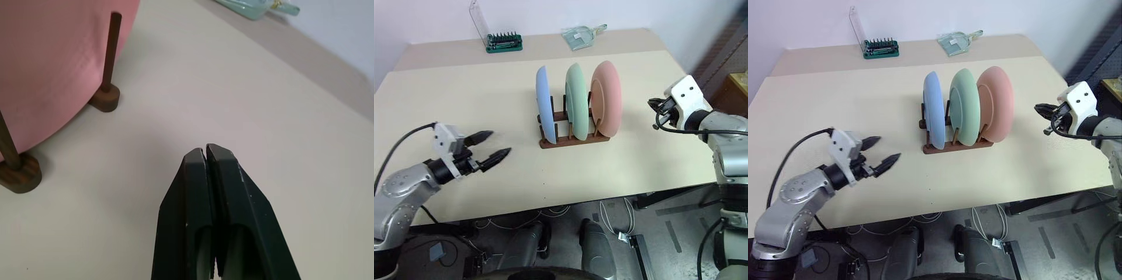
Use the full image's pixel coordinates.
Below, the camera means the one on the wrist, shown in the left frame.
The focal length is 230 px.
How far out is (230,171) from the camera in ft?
0.233

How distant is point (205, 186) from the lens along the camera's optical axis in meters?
0.067

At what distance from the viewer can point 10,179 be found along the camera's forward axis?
14.9cm

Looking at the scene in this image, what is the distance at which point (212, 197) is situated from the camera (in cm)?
7.1

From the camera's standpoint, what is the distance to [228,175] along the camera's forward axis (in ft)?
0.229

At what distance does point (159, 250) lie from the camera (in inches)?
2.23

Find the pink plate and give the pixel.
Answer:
[53,65]

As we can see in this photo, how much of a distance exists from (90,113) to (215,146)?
0.511ft

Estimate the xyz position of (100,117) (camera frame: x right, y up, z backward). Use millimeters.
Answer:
(-76, 21, -210)

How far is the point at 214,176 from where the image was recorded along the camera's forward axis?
0.074 metres

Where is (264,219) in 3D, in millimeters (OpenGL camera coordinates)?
(21, -21, -61)

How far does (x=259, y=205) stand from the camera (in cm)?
6.5
